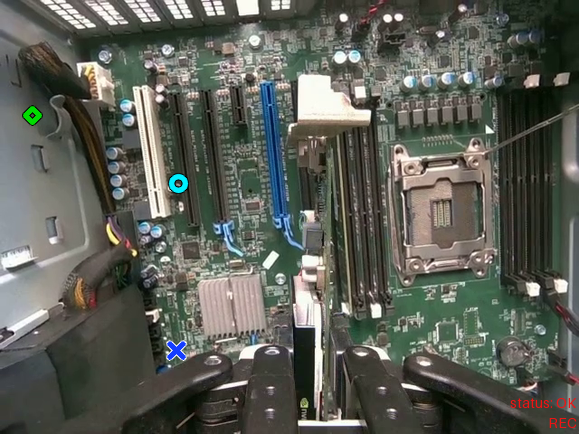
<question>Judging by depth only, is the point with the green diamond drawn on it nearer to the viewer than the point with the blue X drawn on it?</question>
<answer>Yes</answer>
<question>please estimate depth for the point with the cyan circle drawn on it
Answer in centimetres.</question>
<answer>24.7</answer>
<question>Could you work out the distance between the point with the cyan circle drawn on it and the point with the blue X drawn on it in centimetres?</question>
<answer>12.4</answer>
